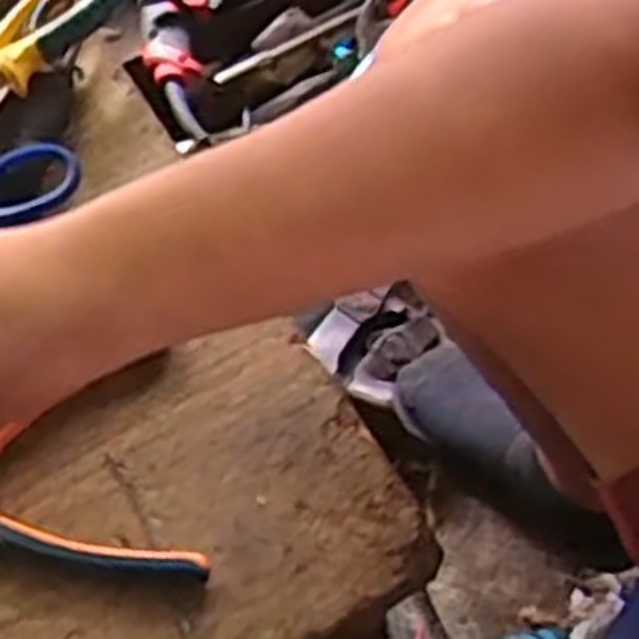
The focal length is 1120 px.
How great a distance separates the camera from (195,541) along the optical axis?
545 mm

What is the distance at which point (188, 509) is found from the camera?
552 mm

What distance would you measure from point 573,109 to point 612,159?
29 mm

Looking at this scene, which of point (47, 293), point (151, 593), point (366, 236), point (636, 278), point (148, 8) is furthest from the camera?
point (148, 8)

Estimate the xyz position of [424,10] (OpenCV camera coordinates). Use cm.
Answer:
(4.4, -12.9, 46.5)

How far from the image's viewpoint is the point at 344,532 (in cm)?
54.1

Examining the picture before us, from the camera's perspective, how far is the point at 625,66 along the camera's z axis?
0.36 meters

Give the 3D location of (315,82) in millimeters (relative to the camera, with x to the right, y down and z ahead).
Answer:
(-3, -202, 955)

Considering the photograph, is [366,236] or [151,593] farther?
[151,593]

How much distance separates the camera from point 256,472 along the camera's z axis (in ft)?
1.82

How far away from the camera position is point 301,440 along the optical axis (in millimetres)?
560

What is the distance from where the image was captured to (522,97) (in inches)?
13.98

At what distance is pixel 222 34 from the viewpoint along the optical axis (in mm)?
927

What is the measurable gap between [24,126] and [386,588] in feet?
1.04

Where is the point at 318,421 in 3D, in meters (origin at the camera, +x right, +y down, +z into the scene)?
(0.000, 0.051, 0.562)

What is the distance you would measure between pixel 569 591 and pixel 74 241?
61.9 centimetres

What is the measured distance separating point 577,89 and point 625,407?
178mm

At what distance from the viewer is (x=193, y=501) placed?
1.812 feet

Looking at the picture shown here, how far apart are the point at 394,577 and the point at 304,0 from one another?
555 mm

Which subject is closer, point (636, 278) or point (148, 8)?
point (636, 278)

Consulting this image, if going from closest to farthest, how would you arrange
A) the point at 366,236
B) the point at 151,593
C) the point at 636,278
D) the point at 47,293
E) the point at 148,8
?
the point at 47,293 → the point at 366,236 → the point at 636,278 → the point at 151,593 → the point at 148,8

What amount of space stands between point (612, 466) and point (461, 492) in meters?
0.36

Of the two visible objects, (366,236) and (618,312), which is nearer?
(366,236)
